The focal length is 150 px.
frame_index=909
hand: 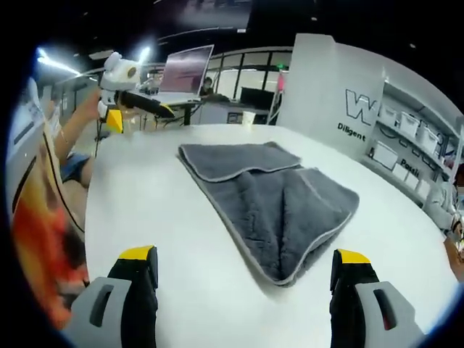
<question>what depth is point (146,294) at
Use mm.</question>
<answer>I'd estimate 53 mm.</answer>
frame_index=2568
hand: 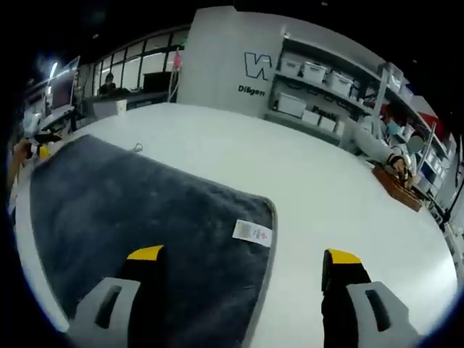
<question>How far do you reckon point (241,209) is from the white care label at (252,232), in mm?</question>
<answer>About 45 mm.</answer>
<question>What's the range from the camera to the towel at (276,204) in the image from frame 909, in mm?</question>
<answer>260 mm.</answer>
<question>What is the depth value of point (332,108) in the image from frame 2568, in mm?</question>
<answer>2026 mm.</answer>
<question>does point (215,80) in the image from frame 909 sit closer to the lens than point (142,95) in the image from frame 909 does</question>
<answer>no</answer>
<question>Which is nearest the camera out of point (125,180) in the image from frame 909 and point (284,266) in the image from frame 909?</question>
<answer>The closer one is point (284,266) in the image from frame 909.</answer>
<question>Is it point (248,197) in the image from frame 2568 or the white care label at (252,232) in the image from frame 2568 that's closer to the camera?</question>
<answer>Pretty sure it's the white care label at (252,232) in the image from frame 2568.</answer>
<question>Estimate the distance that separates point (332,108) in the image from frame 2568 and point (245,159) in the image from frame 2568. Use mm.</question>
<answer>About 2524 mm.</answer>
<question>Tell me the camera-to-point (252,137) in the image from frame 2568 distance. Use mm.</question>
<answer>That's 544 mm.</answer>
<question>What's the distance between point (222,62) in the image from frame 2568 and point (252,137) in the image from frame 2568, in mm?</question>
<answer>About 2420 mm.</answer>
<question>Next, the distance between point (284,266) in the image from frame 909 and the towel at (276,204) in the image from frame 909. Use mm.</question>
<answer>Somewhere around 128 mm.</answer>
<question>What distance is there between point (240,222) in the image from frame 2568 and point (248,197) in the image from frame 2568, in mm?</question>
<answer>58 mm</answer>
